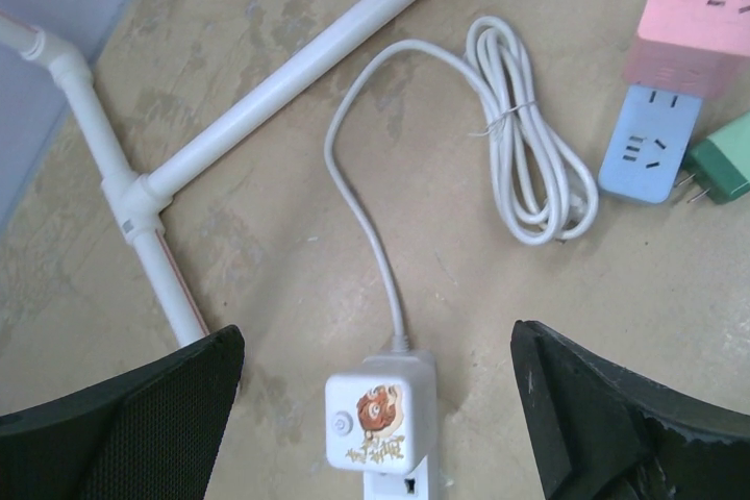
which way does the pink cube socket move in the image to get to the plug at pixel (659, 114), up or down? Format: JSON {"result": "down"}
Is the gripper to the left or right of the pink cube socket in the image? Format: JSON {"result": "left"}
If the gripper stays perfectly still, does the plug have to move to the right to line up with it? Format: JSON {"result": false}
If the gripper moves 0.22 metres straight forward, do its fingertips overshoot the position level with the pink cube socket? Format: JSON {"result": true}
